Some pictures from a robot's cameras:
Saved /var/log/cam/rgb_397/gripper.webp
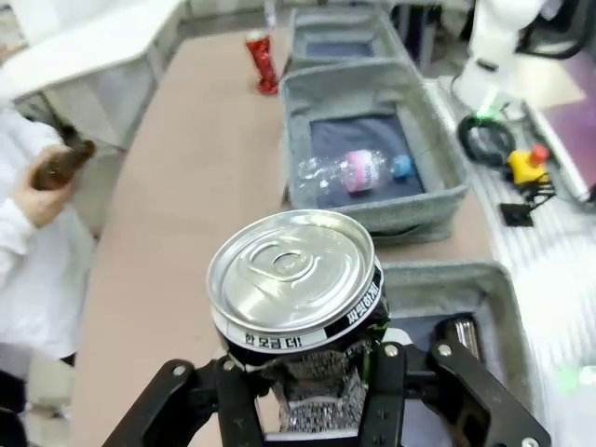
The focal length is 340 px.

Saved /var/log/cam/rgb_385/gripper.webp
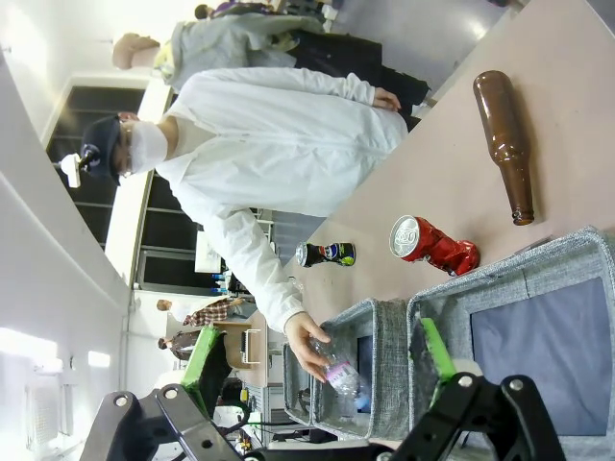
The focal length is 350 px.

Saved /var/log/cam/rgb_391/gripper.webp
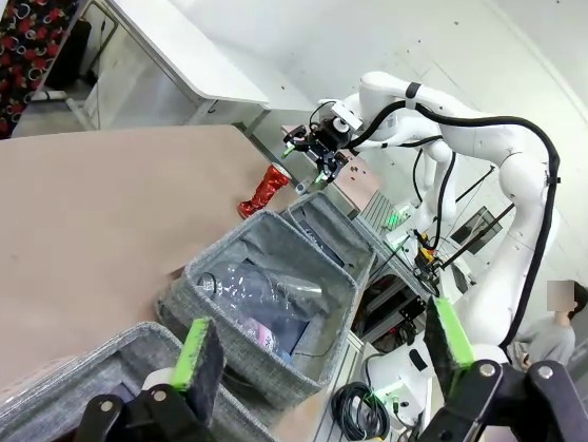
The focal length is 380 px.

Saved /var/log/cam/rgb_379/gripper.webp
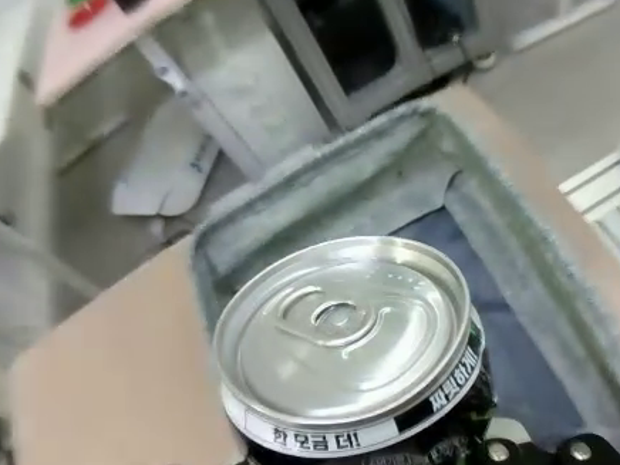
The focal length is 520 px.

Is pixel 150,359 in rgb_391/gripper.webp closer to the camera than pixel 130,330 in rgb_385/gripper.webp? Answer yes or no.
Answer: yes
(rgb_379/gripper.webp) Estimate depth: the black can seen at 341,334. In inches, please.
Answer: ~4.1 in
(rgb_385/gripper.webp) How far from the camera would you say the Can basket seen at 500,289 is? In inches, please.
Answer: ~14.6 in
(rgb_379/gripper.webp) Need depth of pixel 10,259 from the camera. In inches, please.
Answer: ~67.9 in
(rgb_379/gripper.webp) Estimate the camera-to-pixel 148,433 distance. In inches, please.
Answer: ~16.0 in
